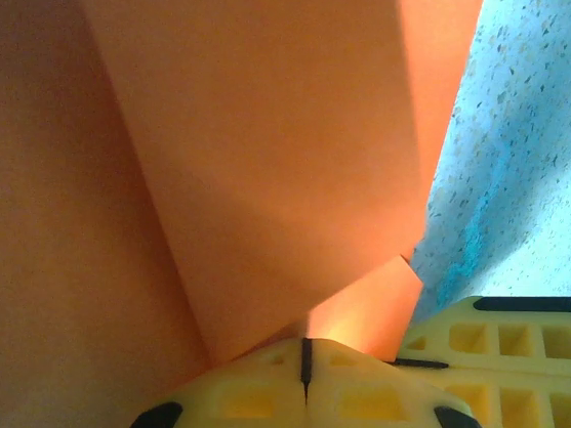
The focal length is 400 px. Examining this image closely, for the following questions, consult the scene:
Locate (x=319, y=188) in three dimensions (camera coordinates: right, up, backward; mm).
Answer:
(6, 5, -74)

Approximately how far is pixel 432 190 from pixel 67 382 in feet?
0.29

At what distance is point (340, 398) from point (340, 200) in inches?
1.42

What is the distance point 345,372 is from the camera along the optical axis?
0.07m

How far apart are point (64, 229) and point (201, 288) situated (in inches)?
0.97

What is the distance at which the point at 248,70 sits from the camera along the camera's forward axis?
5.6 centimetres

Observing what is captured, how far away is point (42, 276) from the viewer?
51 millimetres

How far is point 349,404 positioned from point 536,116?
116mm

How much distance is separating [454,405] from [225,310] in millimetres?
41

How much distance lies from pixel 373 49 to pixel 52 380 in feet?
0.23

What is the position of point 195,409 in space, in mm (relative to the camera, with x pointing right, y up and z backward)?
(-14, -30, -62)

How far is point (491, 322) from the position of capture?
11.3cm

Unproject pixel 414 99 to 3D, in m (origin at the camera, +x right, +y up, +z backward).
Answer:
(0.026, 0.023, -0.079)

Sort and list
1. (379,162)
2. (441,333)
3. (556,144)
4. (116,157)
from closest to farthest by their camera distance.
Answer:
(116,157), (379,162), (441,333), (556,144)

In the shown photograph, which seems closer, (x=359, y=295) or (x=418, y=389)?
(x=418, y=389)

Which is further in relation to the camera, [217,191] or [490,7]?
[490,7]

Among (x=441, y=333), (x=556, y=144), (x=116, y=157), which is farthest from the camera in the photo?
(x=556, y=144)

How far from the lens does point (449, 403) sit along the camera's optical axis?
0.06m

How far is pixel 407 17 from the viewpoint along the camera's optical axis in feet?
0.23

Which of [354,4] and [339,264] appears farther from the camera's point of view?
[339,264]

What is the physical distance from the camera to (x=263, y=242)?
2.82 inches

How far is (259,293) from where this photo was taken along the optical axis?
0.252 ft

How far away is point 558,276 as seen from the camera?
264 millimetres
